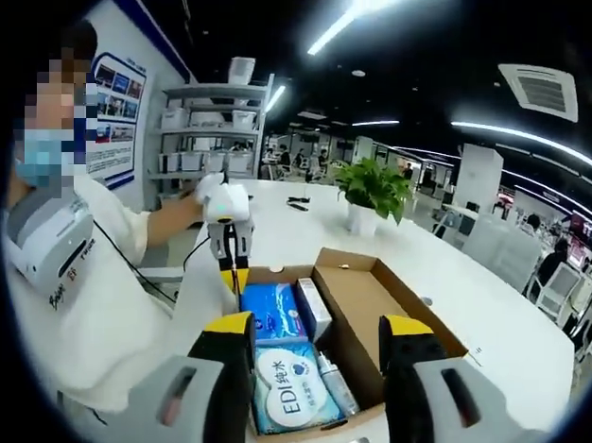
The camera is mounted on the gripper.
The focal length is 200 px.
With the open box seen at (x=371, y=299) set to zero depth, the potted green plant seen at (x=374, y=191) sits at 38.8 centimetres.
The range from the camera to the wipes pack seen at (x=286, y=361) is 20.6 centimetres.
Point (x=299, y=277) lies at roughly 38.5 centimetres from the camera.
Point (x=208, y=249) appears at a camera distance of 55.8 centimetres.
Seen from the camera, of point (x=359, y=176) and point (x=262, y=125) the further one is point (x=262, y=125).
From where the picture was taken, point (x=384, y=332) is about 8.8 centimetres away.
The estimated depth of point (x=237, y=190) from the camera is 30.2 centimetres.
